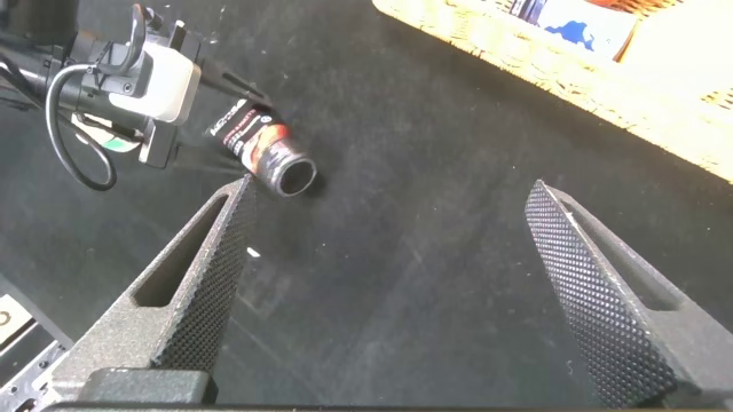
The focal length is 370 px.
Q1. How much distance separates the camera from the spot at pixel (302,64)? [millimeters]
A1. ~379 mm

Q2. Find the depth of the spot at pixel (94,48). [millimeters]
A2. ~253 mm

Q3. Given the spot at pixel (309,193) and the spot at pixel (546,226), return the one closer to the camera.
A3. the spot at pixel (546,226)

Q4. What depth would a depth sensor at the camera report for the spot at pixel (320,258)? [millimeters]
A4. ~348 mm

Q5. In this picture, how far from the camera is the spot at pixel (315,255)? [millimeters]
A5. ~349 mm

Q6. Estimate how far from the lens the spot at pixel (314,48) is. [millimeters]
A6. ~379 mm

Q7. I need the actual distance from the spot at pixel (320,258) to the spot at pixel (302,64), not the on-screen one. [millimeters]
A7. ~197 mm

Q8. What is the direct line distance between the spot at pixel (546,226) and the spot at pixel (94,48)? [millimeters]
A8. ~302 mm

